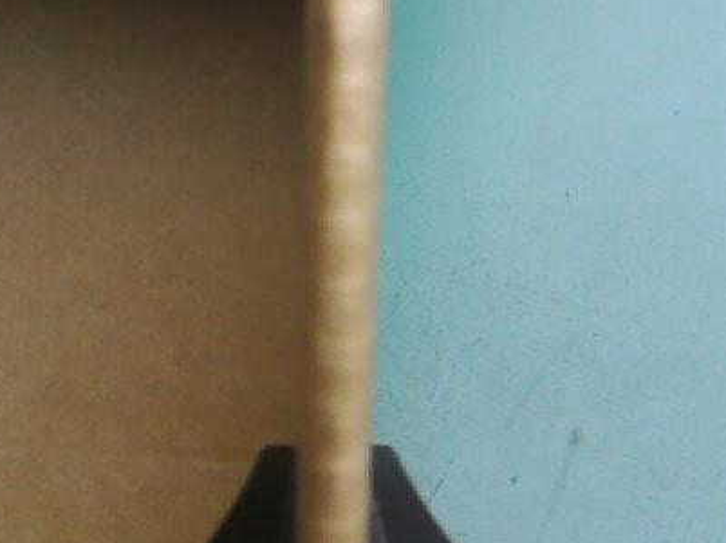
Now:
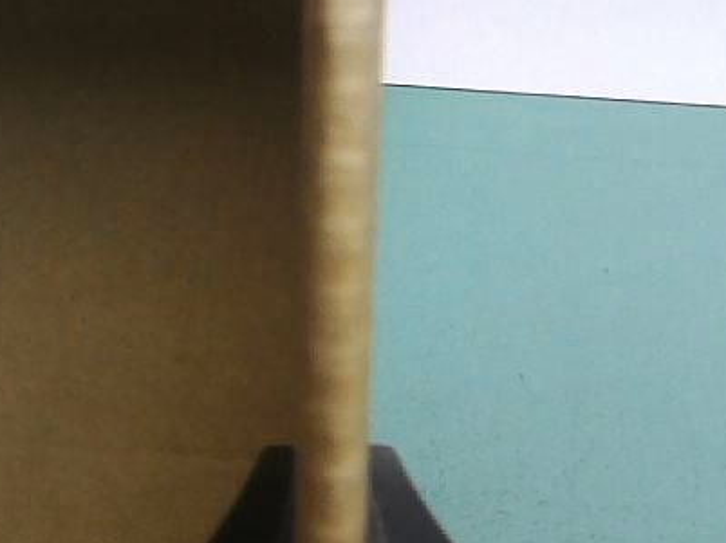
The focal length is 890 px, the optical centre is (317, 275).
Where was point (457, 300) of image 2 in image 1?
[521, 116]
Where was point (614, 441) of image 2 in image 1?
[637, 258]
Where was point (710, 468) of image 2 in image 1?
[721, 294]
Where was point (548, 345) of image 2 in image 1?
[596, 167]
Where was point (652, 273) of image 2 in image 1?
[718, 116]
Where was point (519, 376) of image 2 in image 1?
[562, 189]
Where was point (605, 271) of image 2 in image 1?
[672, 108]
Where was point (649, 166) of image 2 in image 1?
out of view
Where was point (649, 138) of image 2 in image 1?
out of view
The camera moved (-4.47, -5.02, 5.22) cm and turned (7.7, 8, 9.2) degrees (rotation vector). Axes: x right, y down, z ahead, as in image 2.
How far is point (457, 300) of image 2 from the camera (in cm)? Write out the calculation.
Match in image 1: (521, 116)
Lens distortion: small
Without the rotation = (521, 116) rotated by (-7.7, -8, -9.2) degrees = (374, 219)
Shift in x = 374 - 457 = -83 px
Pixels from centre = 374 - 317 = 57 px
Depth = (focal length × move right - pixels from centre × move ahead) / shift = (890 × (-4.47) - 57 × 5.22) / (-83) = (-3978.3 - 297.54) / (-83) = -4275.84 / (-83) = 51.5 cm
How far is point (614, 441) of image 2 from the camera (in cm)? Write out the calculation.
Match in image 1: (637, 258)
Lens distortion: small
Without the rotation = (637, 258) rotated by (-7.7, -8, -9.2) degrees = (506, 337)
Shift in x = 506 - 614 = -108 px
Pixels from centre = 506 - 317 = 189 px
Depth = (focal length × move right - pixels from centre × move ahead) / shift = (890 × (-4.47) - 189 × 5.22) / (-108) = (-3978.3 - 986.58) / (-108) = -4964.88 / (-108) = 46.0 cm
